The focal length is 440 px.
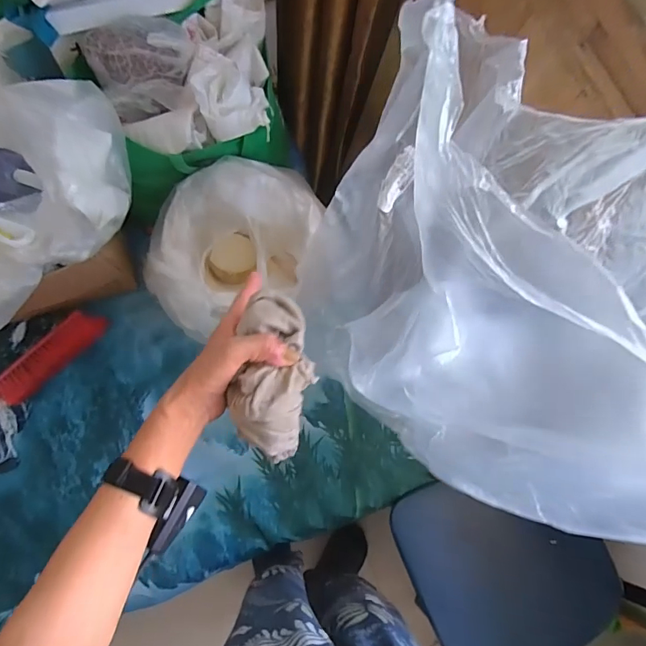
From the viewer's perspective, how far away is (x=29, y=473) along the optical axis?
818 mm

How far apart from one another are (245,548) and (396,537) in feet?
1.00

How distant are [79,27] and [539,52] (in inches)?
29.42

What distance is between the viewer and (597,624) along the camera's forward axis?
2.858 feet

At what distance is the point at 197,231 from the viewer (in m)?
0.81

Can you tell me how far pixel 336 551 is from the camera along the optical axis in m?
1.19

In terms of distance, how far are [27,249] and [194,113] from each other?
373 mm

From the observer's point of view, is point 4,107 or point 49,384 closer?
point 4,107

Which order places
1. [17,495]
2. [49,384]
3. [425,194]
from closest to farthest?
[425,194], [17,495], [49,384]

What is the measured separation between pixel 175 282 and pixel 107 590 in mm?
571

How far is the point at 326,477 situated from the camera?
0.89 m

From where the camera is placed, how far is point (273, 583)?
0.75 meters

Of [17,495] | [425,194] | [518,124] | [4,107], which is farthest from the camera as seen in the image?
[17,495]

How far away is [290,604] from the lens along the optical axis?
591mm

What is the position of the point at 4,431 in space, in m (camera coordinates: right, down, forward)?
(-0.698, 0.239, 0.859)

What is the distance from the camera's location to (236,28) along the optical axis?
2.749 ft

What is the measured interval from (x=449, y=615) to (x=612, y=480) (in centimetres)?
73.1

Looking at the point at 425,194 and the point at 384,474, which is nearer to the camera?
the point at 425,194

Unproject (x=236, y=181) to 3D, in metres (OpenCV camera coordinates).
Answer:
(-0.162, -0.247, 0.809)

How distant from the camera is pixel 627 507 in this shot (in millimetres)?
247

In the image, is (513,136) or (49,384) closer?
(513,136)

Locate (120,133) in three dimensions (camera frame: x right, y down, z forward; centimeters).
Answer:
(-35.9, -32.4, 77.0)

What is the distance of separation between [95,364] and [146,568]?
1.457ft
